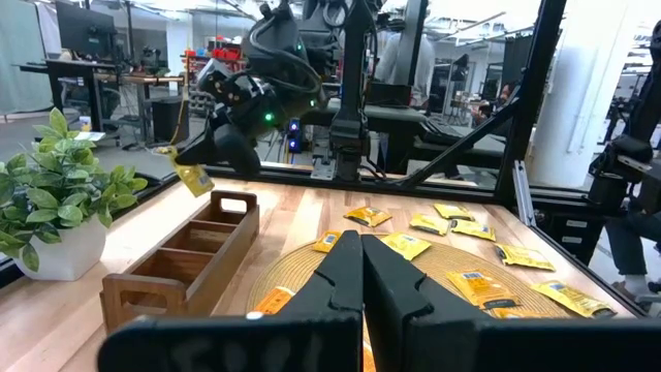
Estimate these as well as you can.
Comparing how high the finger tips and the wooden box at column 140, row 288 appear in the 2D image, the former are higher.
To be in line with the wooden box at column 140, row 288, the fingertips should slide 19 centimeters left.
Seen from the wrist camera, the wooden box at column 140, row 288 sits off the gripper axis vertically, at 13 centimeters down.
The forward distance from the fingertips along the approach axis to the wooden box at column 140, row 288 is 16 centimeters.
